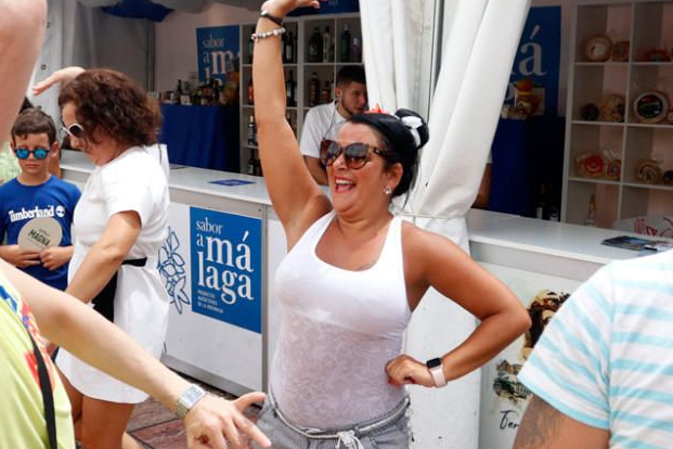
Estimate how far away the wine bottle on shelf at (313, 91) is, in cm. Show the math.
Edges: (313, 71), (313, 106)
Physical span: about 37.6 cm
Span in the image = 106 - 71 = 35 px
Focal length: about 870 px
Depth = focal length * physical span / span in the image = 870 * 37.6 / 35 = 934.6 cm
